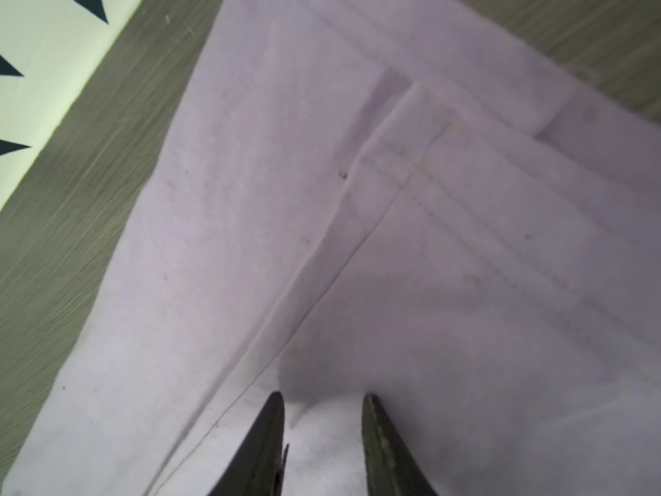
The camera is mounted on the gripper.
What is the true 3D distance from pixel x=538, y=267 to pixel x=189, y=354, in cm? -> Just about 13.7 cm.
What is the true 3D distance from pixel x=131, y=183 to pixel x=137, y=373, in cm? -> Just about 9.3 cm.
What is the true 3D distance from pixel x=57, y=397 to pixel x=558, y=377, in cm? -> Just about 27.4 cm.
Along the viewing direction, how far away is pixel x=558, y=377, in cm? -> 7.5 cm.
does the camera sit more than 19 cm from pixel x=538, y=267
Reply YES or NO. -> NO.
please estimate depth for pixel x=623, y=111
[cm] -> Approximately 6.8 cm.
